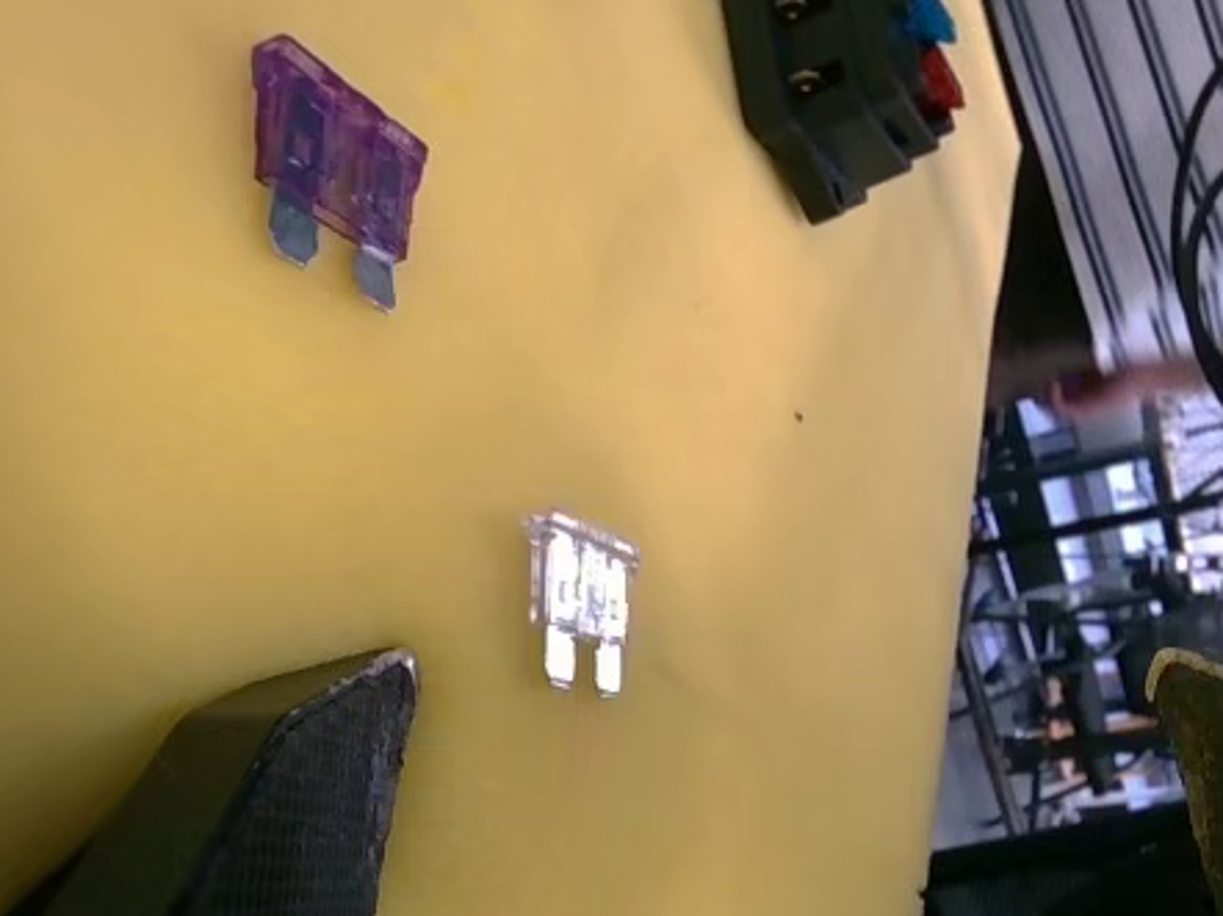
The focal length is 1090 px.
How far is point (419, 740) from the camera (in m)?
0.10
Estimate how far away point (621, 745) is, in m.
0.13
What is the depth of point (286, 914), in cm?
7.0
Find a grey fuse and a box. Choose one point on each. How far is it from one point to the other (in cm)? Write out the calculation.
Grey fuse: pixel (582, 593), depth ~ 12.2 cm
Box: pixel (828, 65), depth ~ 20.6 cm
Difference across the image ~ 10.7 cm
Depth difference = 20.6 - 12.2 = 8.4 cm
Total distance = sqrt(difference across the image**2 + depth difference**2) = sqrt(10.7**2 + 8.4**2) = 13.6 cm
